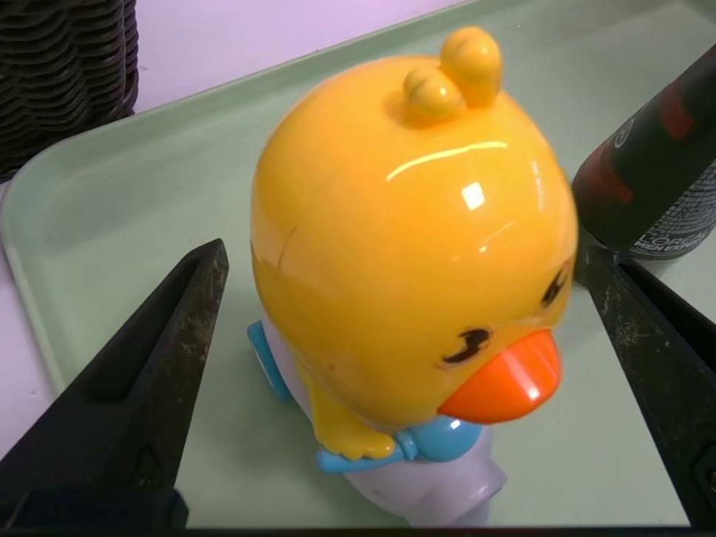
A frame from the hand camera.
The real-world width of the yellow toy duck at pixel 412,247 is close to 47 millimeters.
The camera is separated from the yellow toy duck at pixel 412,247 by 57 millimeters.
